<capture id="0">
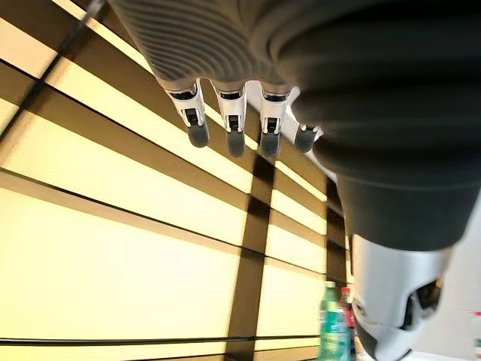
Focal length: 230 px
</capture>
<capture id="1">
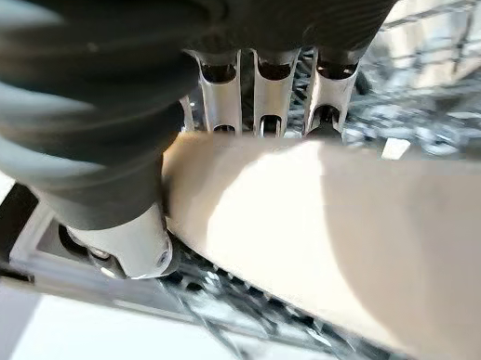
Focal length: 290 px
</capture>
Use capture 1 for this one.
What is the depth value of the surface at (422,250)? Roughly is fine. 7 cm
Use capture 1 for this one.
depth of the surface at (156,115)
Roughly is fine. 7 cm
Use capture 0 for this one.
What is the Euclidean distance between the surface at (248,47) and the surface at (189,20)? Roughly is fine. 2 cm
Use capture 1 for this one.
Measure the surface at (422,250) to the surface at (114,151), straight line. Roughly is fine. 7 cm
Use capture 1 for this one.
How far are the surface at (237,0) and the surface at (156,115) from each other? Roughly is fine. 3 cm
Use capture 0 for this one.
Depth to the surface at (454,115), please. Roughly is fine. 6 cm
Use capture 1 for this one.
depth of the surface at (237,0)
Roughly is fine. 6 cm
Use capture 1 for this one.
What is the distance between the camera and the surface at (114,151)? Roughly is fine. 7 cm
